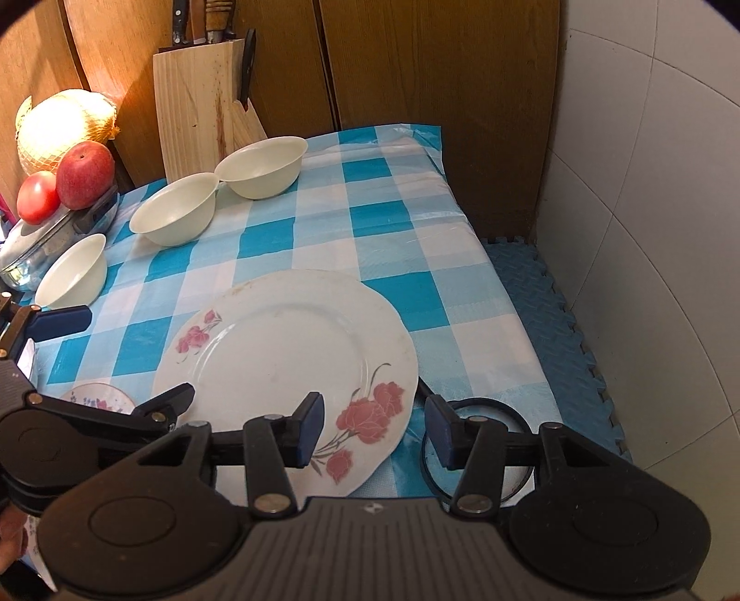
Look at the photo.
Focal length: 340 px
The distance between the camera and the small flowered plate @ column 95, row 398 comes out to 0.202 meters.
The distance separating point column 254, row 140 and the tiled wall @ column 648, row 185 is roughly 0.524 meters.
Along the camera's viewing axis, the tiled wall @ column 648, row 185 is 0.308 meters out.
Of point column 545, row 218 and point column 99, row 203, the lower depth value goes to point column 99, row 203.
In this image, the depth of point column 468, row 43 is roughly 0.367 meters.
